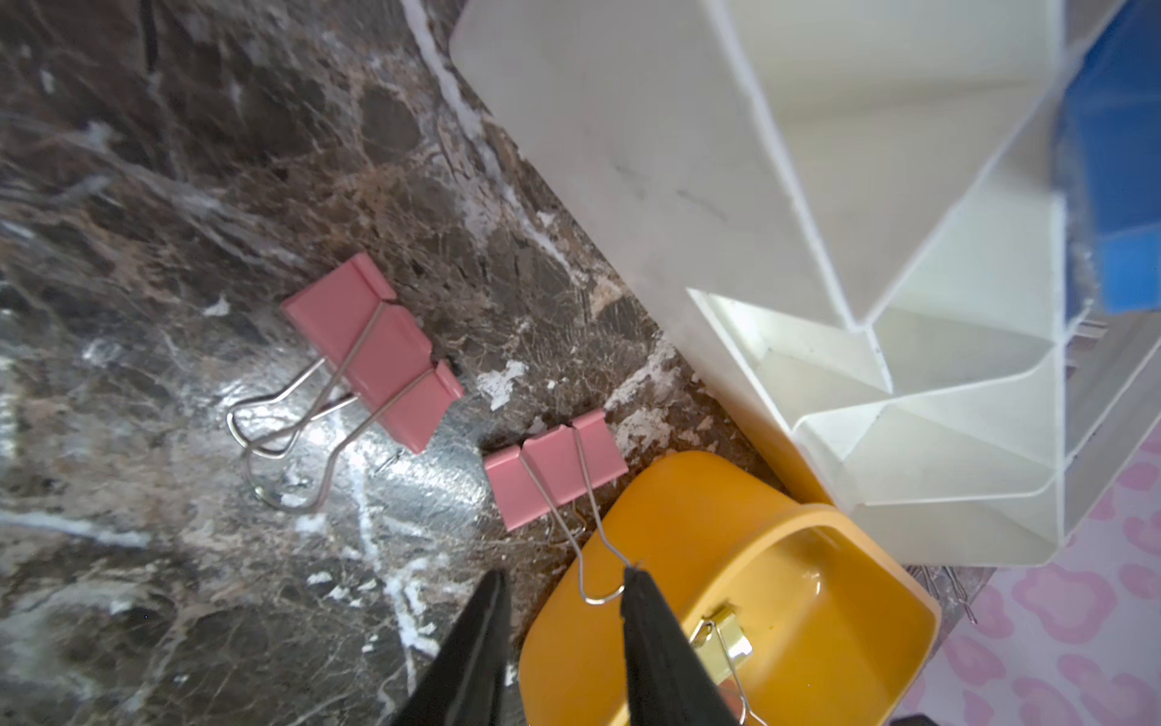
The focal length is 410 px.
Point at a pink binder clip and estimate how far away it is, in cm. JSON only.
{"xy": [348, 313], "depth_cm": 10.8}
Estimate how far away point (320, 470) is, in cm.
13.1
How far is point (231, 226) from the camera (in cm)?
10.3
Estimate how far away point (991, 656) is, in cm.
53.4
